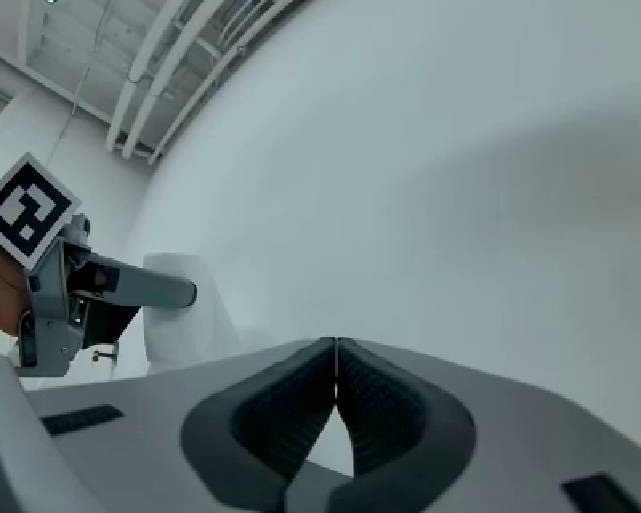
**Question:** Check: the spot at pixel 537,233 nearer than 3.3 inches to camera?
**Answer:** No.

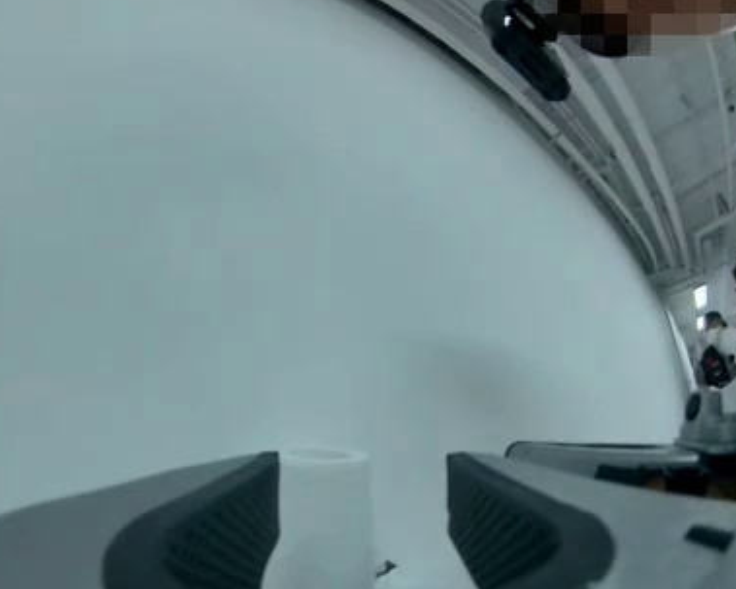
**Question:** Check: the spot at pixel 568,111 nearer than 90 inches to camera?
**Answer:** Yes.

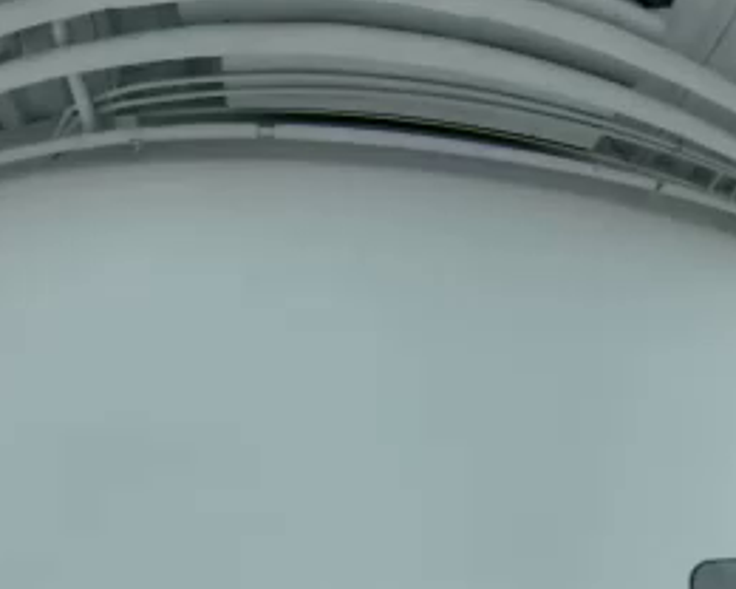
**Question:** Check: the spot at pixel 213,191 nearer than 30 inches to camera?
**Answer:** No.

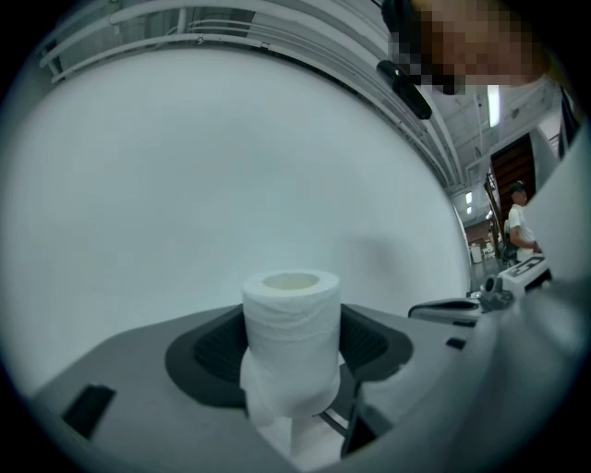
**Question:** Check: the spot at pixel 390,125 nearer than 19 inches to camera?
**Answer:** No.

